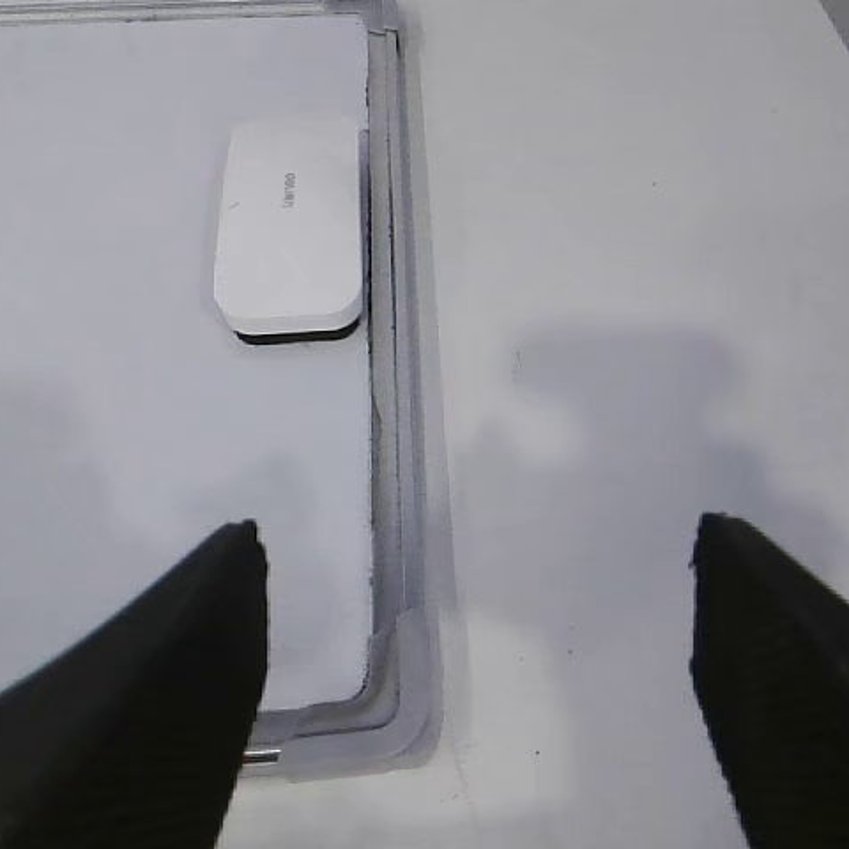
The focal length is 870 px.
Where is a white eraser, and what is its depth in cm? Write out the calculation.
Pixel: (289, 243)
Opposite edges: (220, 228), (359, 228)
Span in the image = 359 − 220 = 139 px
True span ≈ 6.0 cm
Distance = focal length × true span ÷ span in the image = 870 × 6.0 ÷ 139 = 37.6 cm
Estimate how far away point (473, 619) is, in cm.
29.0
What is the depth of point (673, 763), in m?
0.267
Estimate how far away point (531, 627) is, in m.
0.289
